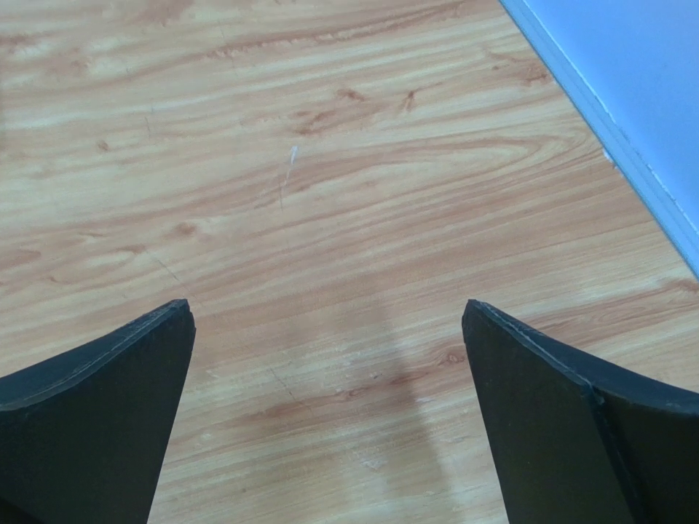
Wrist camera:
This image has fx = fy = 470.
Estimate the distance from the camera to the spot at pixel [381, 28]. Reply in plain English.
Roughly 34.4 centimetres.
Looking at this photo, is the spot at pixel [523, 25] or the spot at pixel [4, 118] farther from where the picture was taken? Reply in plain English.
It's the spot at pixel [523, 25].
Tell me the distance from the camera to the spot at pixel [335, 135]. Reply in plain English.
Around 29.6 centimetres.
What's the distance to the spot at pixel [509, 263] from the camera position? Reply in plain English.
About 26.3 centimetres.
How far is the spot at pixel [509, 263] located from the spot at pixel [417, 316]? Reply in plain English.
approx 6.2 centimetres
